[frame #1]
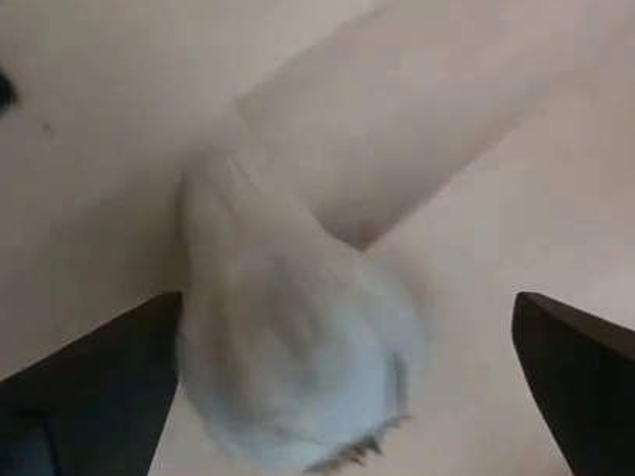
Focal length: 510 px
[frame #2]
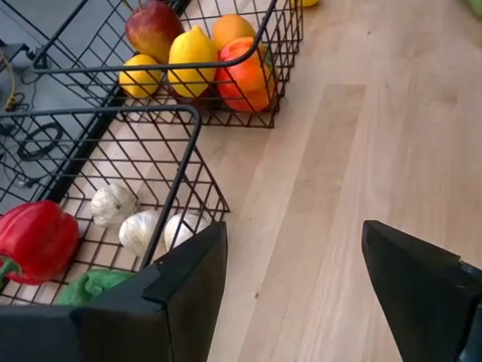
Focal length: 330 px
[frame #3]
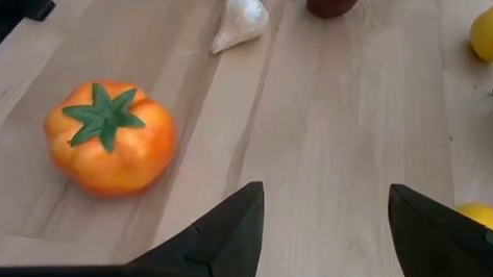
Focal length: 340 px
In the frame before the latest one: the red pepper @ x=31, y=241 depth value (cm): 32
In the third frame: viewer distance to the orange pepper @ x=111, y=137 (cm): 21
